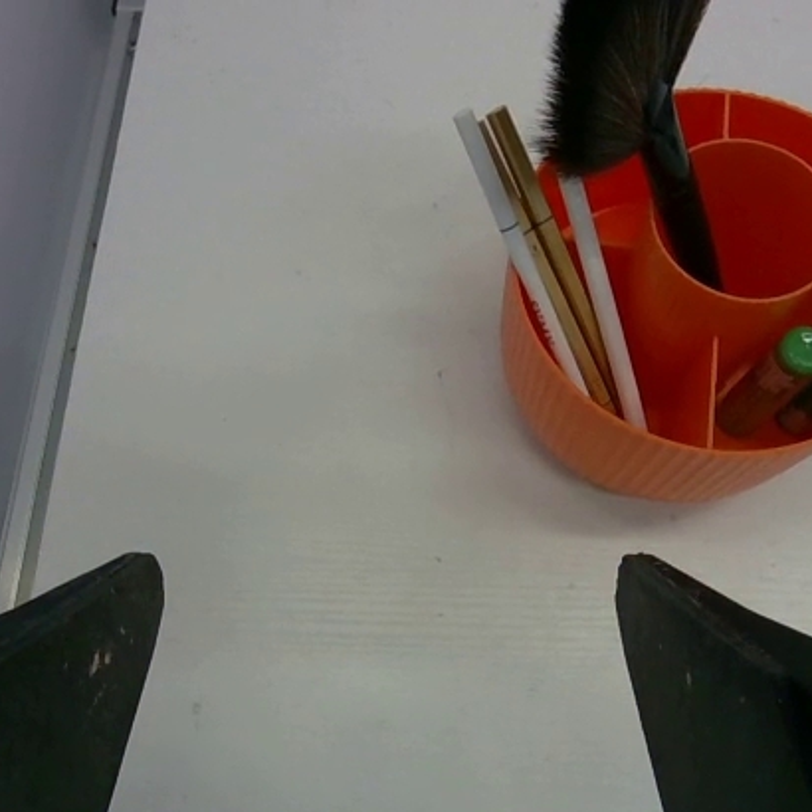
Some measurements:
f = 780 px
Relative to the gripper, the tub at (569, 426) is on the right.
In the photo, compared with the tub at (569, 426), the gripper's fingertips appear lower.
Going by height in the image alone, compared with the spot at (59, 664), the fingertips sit higher.
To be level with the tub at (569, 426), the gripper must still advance 11.8 cm.
